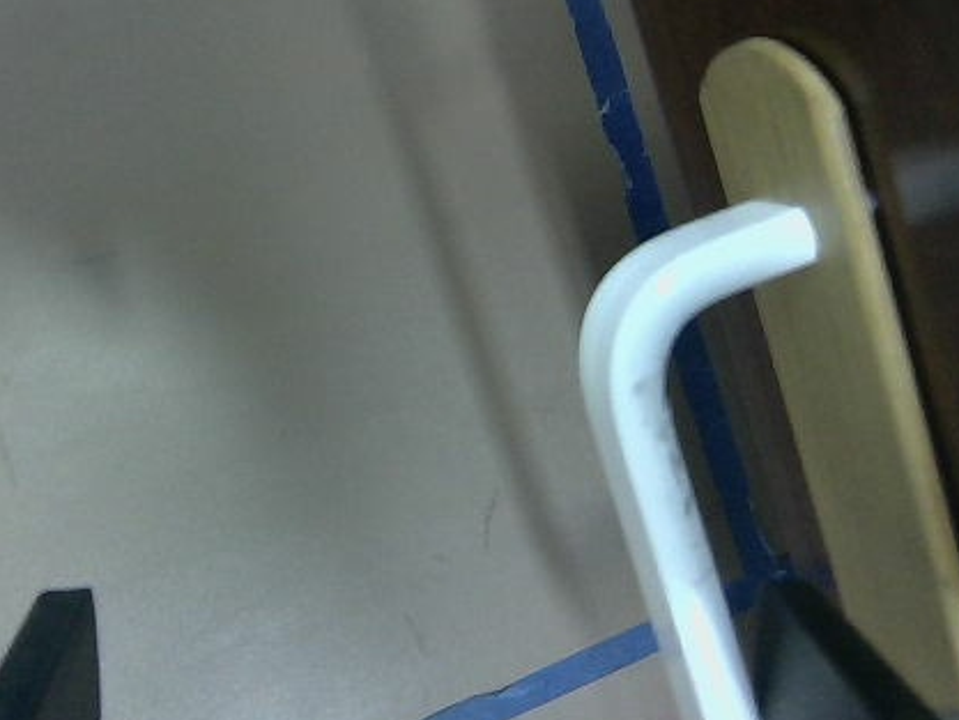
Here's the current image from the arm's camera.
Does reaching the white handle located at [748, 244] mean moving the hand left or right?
right
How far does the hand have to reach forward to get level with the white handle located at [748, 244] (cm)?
1.6
